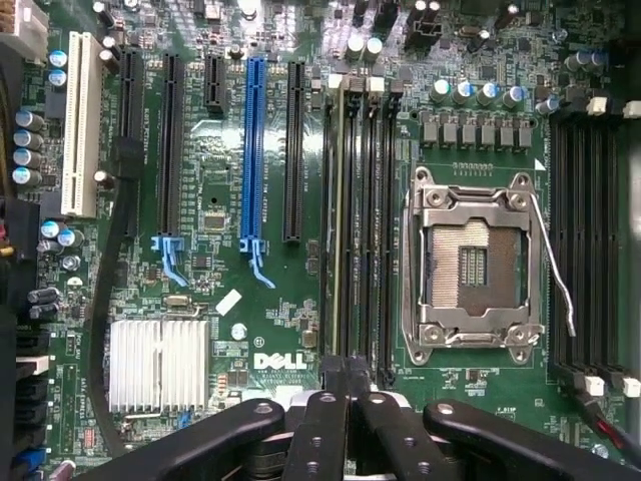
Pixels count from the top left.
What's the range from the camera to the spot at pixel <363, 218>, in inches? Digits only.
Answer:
8.0
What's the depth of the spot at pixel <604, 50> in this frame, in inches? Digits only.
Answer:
8.7
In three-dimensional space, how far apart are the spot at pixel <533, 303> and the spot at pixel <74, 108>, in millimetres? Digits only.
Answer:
248
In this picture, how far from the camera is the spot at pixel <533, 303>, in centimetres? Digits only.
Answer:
20.8
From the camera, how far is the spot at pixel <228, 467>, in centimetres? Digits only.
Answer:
9.1
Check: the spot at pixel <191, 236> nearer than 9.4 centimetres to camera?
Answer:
Nope.
